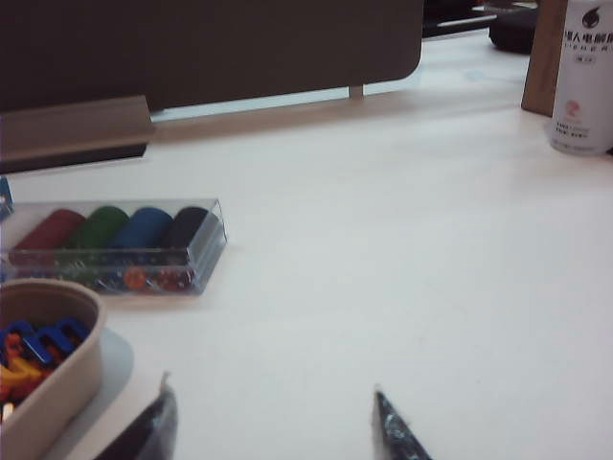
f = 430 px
1. Tell me the distance from the viewpoint to the white table at (402,249).
About 36.3 centimetres
2. Let me know whether the surface at (374,194) is farther from the camera than 100 centimetres.
Nope
3. Could you tell me how far apart the pulp bowl at (53,379) and the white table at (402,249) really are?
About 25.7 centimetres
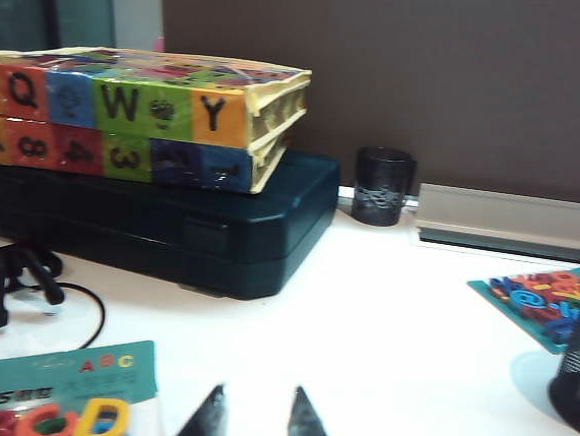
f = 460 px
4. Tell me the distance from the viewpoint to the surface at (70,432).
About 25.6 centimetres
5. Let me know whether the table at (377,340) is farther from the camera than 20 centimetres.
Yep
6. Could you tell me how far apart the surface at (70,432) and the table at (377,340) really are?
About 25.2 centimetres
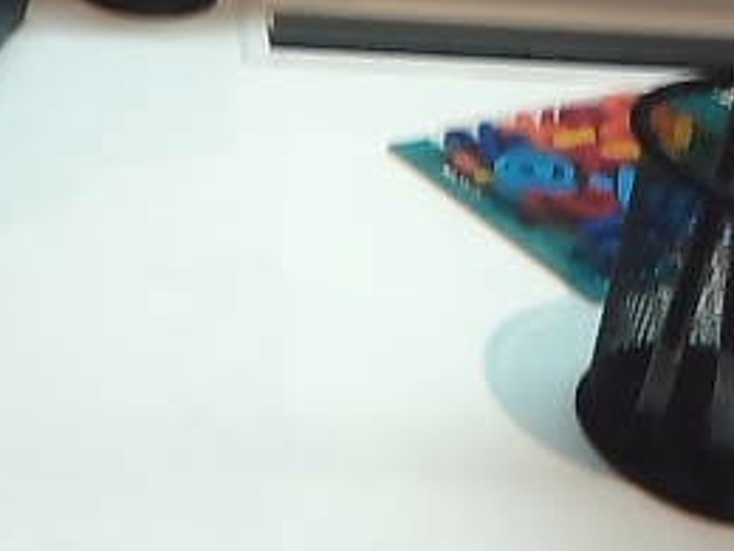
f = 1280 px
7. Tell me the distance from the viewpoint to the surface at (732,394).
About 35.6 centimetres
8. Let me know whether the surface at (726,510) is farther from the camera than 90 centimetres.
Nope
9. Could you tell me how far apart the surface at (232,207) and the surface at (726,510) really are?
About 20.9 centimetres
